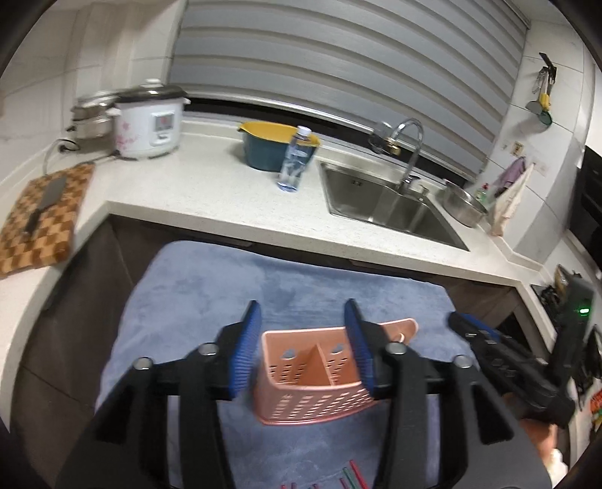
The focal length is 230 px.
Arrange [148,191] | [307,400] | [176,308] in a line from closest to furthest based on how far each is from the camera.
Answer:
[307,400] → [176,308] → [148,191]

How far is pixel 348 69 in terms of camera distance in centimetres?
74.5

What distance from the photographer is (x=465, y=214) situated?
0.880 metres

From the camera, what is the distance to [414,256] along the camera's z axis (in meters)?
0.554

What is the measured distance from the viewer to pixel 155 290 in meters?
0.351

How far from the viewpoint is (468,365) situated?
6.4 cm

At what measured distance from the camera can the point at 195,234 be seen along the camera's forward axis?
0.477 meters

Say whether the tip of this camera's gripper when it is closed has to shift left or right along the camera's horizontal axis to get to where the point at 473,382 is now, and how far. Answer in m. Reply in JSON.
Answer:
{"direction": "right", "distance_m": 0.064}

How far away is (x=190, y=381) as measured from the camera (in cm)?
6.3

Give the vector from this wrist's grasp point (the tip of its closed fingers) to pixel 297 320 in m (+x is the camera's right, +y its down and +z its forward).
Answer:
(-0.008, 0.096, 0.255)

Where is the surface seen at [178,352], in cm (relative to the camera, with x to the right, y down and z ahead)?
(-18.2, 16.0, 28.0)

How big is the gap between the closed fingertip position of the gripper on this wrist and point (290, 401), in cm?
13.0

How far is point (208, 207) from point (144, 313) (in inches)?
10.48

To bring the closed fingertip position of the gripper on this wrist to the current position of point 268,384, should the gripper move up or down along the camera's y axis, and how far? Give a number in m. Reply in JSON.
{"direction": "down", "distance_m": 0.086}

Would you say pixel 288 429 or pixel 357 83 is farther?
pixel 357 83

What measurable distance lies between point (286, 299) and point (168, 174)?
47.3cm

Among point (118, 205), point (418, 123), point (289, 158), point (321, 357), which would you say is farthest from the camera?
point (418, 123)

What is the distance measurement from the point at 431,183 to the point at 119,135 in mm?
1368

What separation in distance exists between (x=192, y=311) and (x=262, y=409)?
20.0 cm

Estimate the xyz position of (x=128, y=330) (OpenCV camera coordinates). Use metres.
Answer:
(-0.276, 0.138, 0.275)

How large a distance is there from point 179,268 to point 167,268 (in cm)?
2.6

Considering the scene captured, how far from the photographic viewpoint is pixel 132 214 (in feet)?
1.416

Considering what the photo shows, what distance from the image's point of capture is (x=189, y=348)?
0.960 feet

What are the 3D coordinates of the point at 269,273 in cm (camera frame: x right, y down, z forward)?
(-6.4, 5.8, 45.9)

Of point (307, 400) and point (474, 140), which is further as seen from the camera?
point (474, 140)

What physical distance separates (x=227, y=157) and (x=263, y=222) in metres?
0.379
